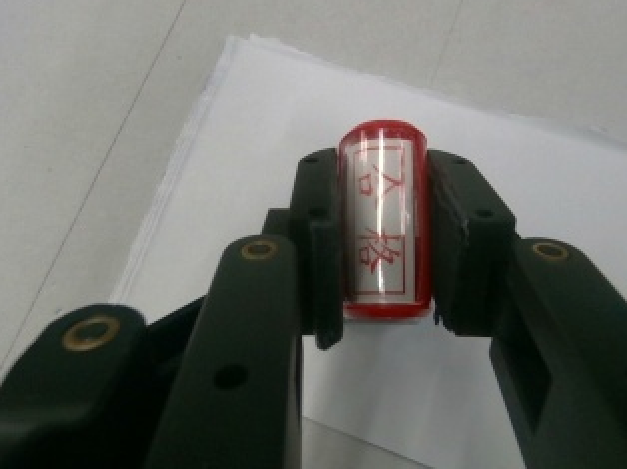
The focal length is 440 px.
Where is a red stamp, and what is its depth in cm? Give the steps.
Position in the image: (384, 224)
Edges: (381, 120), (389, 319)
Span in the image = √((389 − 381)² + (319 − 120)²) = 199 px
Physical span ≈ 4.8 cm
Distance from the camera = focal length × physical span / span in the image = 440 × 4.8 / 199 = 10.6 cm
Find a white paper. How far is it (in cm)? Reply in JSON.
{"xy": [546, 200], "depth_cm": 13.5}
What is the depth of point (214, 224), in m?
0.135
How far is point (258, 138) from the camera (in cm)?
14.0
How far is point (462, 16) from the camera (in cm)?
14.9
